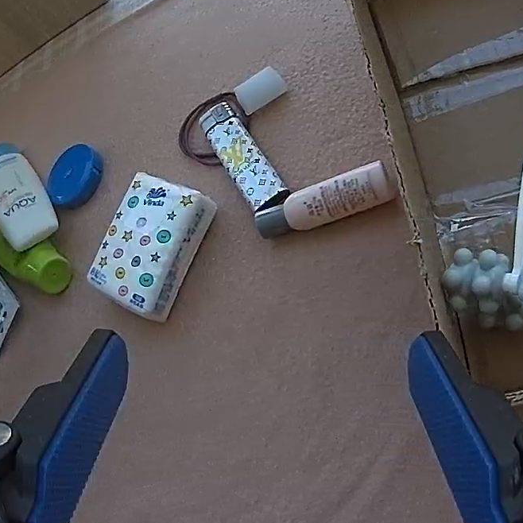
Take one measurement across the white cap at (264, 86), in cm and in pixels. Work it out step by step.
Physical span ≈ 3.0 cm
Opposite edges: (239, 103), (280, 76)
Span in the image = √((280 - 239)² + (103 - 76)²) = 49 px
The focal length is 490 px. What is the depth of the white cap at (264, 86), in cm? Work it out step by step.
Distance = focal length · physical span / span in the image = 490 · 3.0 / 49 = 30.0 cm
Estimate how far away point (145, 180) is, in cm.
28.2
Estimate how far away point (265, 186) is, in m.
0.27
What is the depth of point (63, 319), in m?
0.31
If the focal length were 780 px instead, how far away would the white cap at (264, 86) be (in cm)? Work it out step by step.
Distance = focal length · physical span / span in the image = 780 · 3.0 / 49 = 47.8 cm
